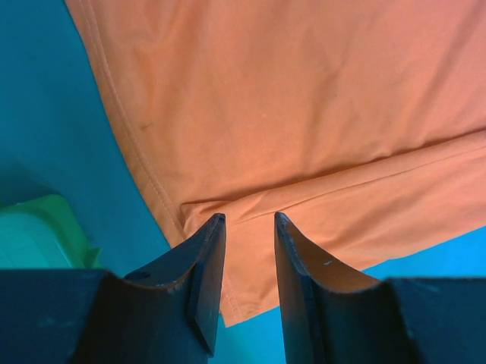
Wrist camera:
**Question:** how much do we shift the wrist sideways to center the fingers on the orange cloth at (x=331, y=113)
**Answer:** 65 millimetres to the right.

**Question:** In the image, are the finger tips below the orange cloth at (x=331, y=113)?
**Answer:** Yes.

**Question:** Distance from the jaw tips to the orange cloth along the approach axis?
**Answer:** 112 millimetres.

